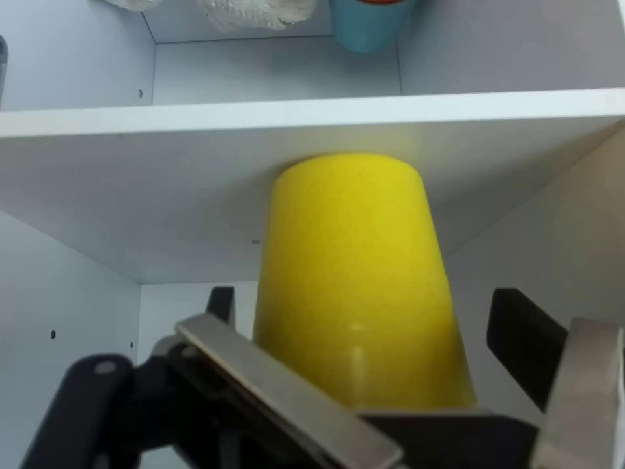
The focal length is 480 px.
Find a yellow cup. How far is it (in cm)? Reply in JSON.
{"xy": [357, 324], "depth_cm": 13.9}
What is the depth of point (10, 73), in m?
0.228
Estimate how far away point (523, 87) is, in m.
0.217
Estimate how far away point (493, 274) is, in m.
0.253
